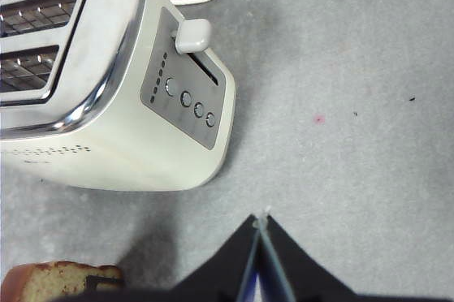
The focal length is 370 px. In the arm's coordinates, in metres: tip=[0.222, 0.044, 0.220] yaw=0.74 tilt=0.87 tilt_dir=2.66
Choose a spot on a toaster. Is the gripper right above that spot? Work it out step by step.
Toaster: pixel (118, 94)
Where the gripper would land: (355, 277)
Gap right in the image ≈ -0.118 m
Gap up in the image ≈ 0.101 m
Image right, in the arm's axes = (cos(yaw), sin(yaw)) = (cos(0.74), sin(0.74)) = (0.738, 0.674)
Image up, in the arm's axes = (-sin(yaw), cos(yaw)) = (-0.674, 0.738)
Move = gap right · image right + gap up · image up = -0.118 · (0.738, 0.674) + 0.101 · (-0.674, 0.738) = (-0.155, -0.005) m
Goal = tip + move = (0.222, 0.044) + (-0.155, -0.005) = (0.067, 0.039) m
Distance to move = √((-0.155)² + (-0.005)²) = 0.155 m
Lined up (within 0.02 m)? 0.155 ≥ 0.02, so no
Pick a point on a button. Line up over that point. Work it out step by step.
Button: pixel (199, 107)
Where the gripper would land: (355, 277)
Gap right in the image ≈ -0.108 m
Gap up in the image ≈ 0.135 m
Image right, in the arm's axes = (cos(yaw), sin(yaw)) = (cos(0.74), sin(0.74)) = (0.738, 0.674)
Image up, in the arm's axes = (-sin(yaw), cos(yaw)) = (-0.674, 0.738)
Move = gap right · image right + gap up · image up = -0.108 · (0.738, 0.674) + 0.135 · (-0.674, 0.738) = (-0.171, 0.027) m
Goal = tip + move = (0.222, 0.044) + (-0.171, 0.027) = (0.051, 0.071) m
Distance to move = √((-0.171)² + 0.027²) = 0.173 m
Lined up already (within 0.02 m)? 0.173 ≥ 0.02, so no
